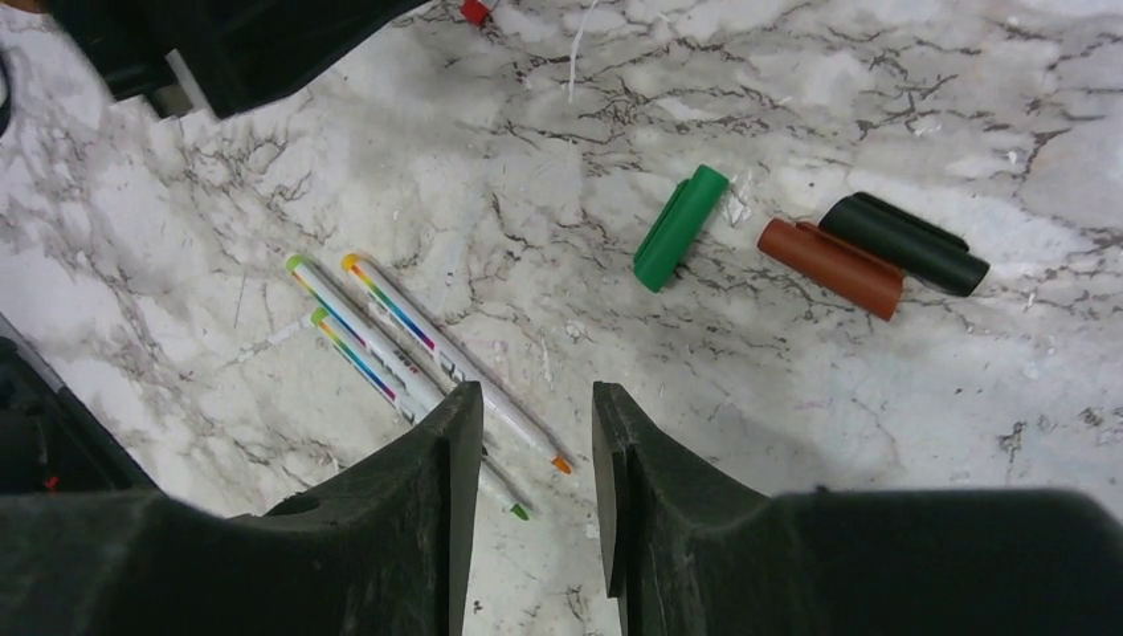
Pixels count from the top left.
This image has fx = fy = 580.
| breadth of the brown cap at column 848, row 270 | 1.3 centimetres |
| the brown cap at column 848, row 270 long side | 4.0 centimetres |
